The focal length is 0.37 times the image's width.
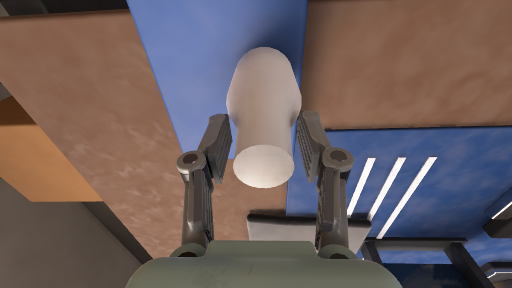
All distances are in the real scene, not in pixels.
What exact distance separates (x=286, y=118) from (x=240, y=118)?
0.094ft

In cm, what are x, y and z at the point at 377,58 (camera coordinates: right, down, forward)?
(15.4, -10.8, 25.3)

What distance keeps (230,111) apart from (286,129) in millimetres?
53

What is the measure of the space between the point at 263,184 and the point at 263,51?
0.12 metres

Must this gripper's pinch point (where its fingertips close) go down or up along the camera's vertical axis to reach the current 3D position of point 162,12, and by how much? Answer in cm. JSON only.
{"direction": "up", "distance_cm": 11.3}

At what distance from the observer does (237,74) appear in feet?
0.50

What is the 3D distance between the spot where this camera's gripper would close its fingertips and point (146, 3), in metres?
0.16

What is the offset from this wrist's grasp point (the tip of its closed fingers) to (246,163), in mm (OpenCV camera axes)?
(-10, 14, -33)

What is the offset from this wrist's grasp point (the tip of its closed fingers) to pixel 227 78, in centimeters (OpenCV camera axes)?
(-3.6, -6.6, 7.8)

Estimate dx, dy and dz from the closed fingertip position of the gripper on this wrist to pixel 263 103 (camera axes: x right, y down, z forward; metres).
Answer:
(-0.001, -0.021, -0.012)

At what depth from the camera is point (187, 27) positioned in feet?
0.61

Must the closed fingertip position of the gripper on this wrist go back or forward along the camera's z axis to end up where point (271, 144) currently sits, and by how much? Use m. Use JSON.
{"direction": "back", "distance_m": 0.041}

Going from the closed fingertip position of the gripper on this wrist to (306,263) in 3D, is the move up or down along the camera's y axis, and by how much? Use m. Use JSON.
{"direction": "down", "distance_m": 0.036}

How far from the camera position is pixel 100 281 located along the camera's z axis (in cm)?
195.5

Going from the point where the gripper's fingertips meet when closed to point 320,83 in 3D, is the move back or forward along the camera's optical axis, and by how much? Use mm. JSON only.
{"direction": "forward", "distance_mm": 139}

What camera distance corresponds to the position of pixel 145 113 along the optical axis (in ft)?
1.03

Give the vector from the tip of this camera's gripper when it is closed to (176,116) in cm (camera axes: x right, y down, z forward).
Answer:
(-10.3, -2.9, 10.9)

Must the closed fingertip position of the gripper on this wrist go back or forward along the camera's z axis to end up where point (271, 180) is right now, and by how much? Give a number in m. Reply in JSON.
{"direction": "back", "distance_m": 0.026}

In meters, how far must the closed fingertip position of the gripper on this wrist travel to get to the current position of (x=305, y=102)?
0.18

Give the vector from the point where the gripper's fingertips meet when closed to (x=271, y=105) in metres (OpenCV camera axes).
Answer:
(0.004, -0.019, -0.013)
